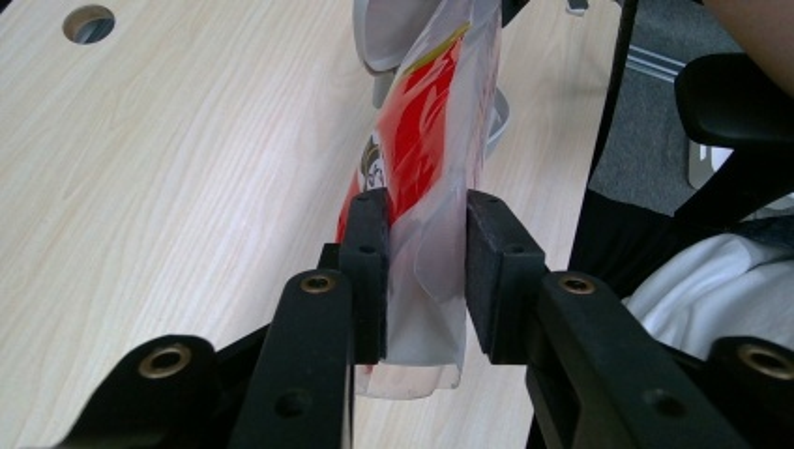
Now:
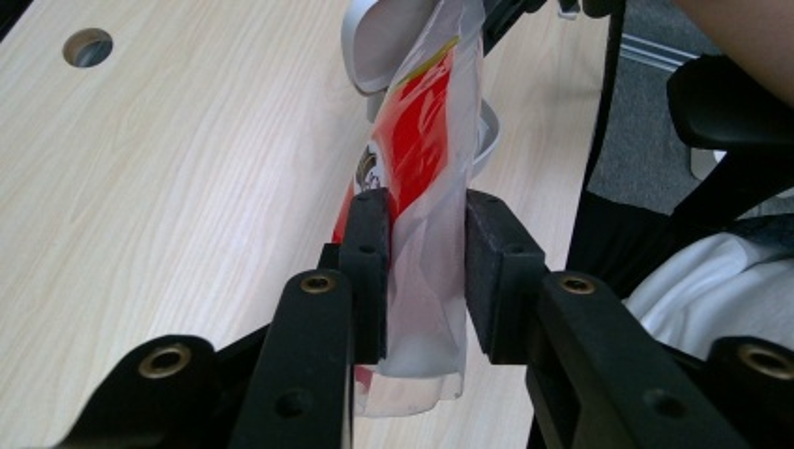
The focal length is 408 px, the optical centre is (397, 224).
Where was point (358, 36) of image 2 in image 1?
[371, 8]
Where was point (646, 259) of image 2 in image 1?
[649, 258]
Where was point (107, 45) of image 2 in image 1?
[109, 23]
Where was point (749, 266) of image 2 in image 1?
[754, 266]
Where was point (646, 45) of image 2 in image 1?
[646, 55]
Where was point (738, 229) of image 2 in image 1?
[742, 229]
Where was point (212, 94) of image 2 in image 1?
[215, 75]
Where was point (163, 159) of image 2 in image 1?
[162, 139]
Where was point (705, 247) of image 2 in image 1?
[708, 247]
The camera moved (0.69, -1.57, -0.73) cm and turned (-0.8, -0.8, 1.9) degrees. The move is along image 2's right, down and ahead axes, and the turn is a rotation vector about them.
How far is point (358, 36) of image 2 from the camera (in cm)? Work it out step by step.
Same point in image 1: (371, 8)
Lens distortion: small
With the camera's turn undone = (371, 8) rotated by (0.8, 0.8, -1.9) degrees = (369, 2)
Disparity in y = 2 - 36 = -34 px
Pixels from centre = 2 - 224 = -222 px
Depth = (focal length * move down - pixels from centre * move ahead) / disparity = (408 * (-1.57) - (-222) * (-0.73)) / (-34) = (-640.56 - 162.06) / (-34) = -802.62 / (-34) = 23.6 cm
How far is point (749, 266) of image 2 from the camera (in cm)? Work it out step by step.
Same point in image 1: (754, 266)
Lens distortion: small
With the camera's turn undone = (754, 266) rotated by (0.8, 0.8, -1.9) degrees = (765, 249)
Disparity in y = 249 - 266 = -17 px
Pixels from centre = 249 - 224 = 25 px
Depth = (focal length * move down - pixels from centre * move ahead) / disparity = (408 * (-1.57) - 25 * (-0.73)) / (-17) = (-640.56 - (-18.25)) / (-17) = -622.31 / (-17) = 36.6 cm
